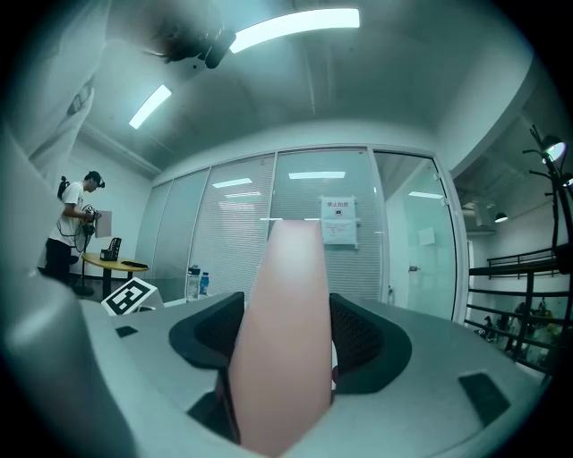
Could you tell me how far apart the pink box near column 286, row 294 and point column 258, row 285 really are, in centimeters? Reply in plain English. Close to 2.2 centimeters.
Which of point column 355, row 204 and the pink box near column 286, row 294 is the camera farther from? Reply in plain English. The farther one is point column 355, row 204.
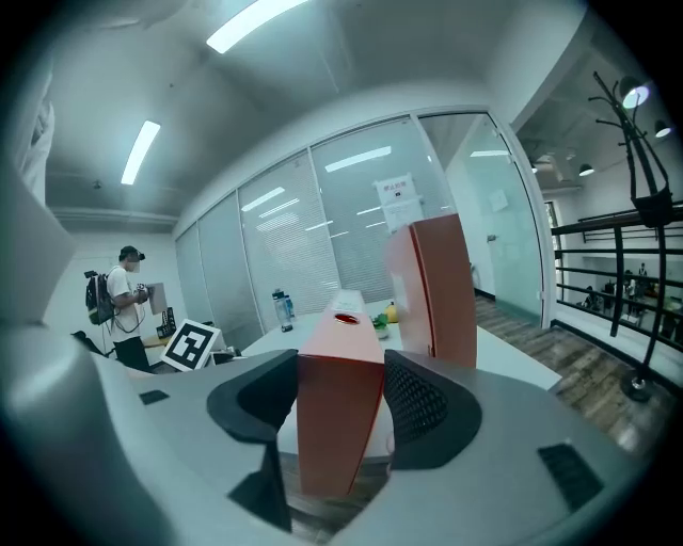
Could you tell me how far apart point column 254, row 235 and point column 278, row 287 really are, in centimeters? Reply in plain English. Close to 69.6 centimeters.
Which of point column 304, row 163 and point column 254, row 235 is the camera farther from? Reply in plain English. The farther one is point column 254, row 235.
